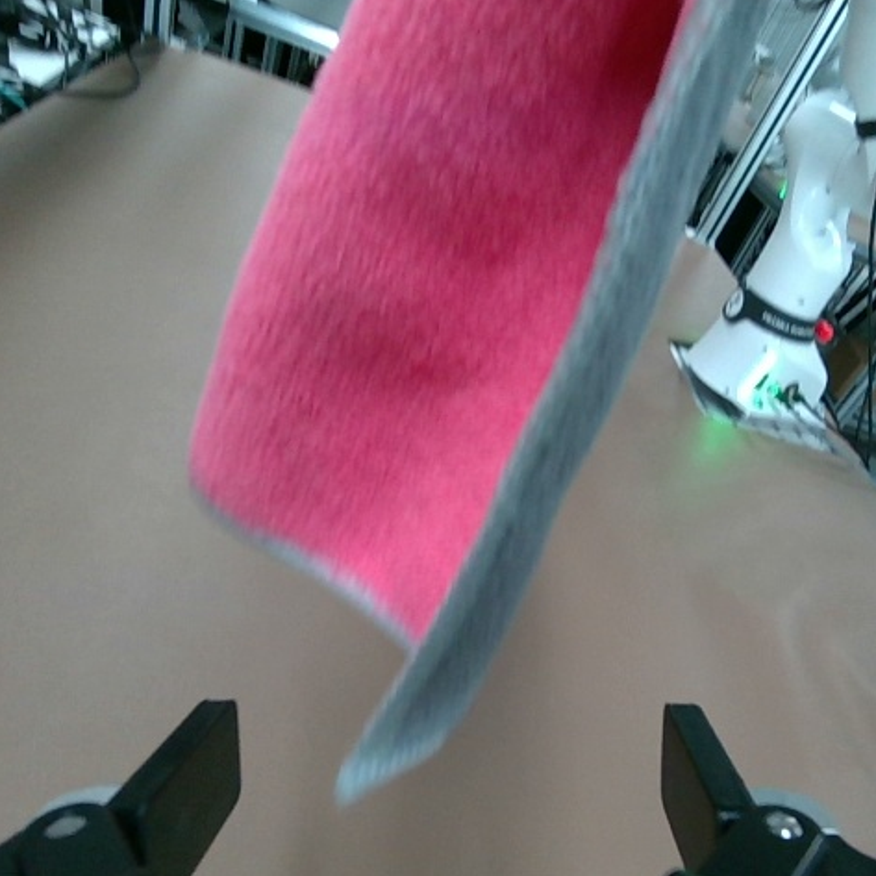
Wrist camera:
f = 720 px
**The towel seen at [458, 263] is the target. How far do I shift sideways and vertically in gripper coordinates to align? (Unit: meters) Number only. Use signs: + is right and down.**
-0.001, -0.109

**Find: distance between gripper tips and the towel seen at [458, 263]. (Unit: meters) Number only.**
0.116

